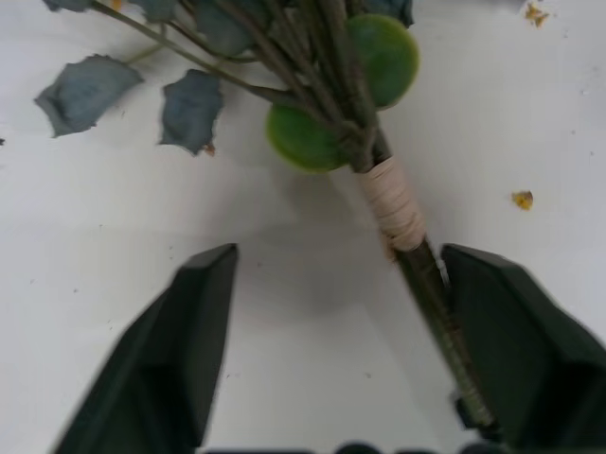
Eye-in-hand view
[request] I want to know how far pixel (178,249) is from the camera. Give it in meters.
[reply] 0.120 meters
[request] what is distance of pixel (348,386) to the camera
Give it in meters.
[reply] 0.124 meters
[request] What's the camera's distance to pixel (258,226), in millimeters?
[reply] 120 millimeters
